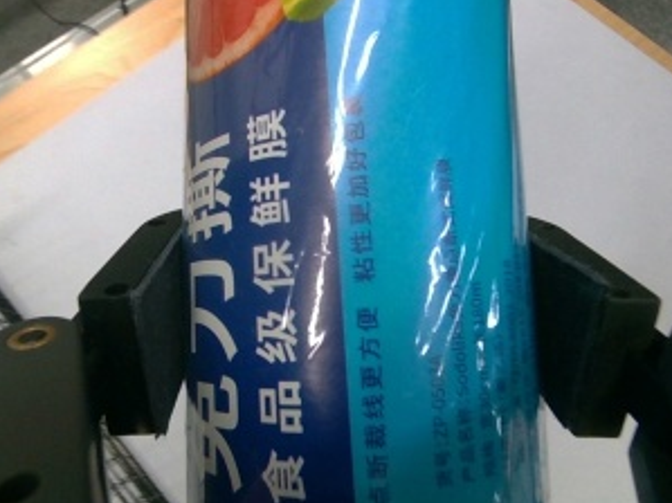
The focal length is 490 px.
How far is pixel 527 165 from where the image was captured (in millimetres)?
333

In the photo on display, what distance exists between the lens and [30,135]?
1.064 ft

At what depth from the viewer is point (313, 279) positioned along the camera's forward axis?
2.77 inches

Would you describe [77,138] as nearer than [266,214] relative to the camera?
No

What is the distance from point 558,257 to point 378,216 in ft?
0.125

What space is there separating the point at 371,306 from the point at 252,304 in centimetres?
1.8

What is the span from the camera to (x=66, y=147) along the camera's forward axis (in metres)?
0.316

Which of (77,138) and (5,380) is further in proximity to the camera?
(77,138)

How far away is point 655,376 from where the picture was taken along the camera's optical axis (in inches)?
2.88

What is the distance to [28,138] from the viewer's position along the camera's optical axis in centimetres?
32.3

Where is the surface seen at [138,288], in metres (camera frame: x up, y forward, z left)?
(-0.006, 0.073, 0.030)

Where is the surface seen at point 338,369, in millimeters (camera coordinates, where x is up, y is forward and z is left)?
(-17, 68, 0)

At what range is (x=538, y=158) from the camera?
335 millimetres

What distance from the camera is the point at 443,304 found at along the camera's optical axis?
7.1 centimetres

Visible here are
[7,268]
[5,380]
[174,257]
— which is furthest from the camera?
[7,268]

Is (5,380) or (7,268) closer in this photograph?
(5,380)

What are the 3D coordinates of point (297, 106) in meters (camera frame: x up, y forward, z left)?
(0.022, 0.073, 0.006)

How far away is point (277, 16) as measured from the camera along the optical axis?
75mm

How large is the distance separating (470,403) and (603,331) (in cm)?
2.5

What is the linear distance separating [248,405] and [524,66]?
0.362 m

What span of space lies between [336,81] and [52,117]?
330mm

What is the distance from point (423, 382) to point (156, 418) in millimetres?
44

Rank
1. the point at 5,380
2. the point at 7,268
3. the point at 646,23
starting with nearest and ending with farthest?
the point at 5,380, the point at 7,268, the point at 646,23
